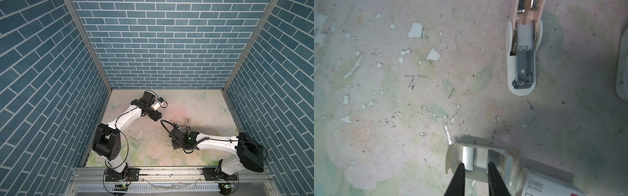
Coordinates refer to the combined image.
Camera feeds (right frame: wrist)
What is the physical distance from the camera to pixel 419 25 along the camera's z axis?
142 millimetres

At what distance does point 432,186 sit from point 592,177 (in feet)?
0.57

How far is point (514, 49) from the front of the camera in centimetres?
11.1

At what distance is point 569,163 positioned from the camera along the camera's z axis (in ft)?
0.38

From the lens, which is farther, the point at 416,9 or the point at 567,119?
the point at 416,9

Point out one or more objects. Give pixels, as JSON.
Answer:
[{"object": "staples", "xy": [468, 155]}]

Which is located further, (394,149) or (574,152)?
(394,149)

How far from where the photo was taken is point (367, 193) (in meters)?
0.15

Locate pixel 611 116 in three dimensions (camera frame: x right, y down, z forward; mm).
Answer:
(141, 17, 110)

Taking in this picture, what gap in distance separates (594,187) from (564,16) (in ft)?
0.55

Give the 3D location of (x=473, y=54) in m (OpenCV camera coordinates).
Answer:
(0.004, -0.045, 0.132)

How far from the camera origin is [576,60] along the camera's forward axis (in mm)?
116

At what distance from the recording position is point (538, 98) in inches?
4.76

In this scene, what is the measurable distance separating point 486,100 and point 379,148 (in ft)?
0.48

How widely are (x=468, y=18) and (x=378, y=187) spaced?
22.5 cm

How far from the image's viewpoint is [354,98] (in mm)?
155

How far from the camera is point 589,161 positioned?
0.11 meters
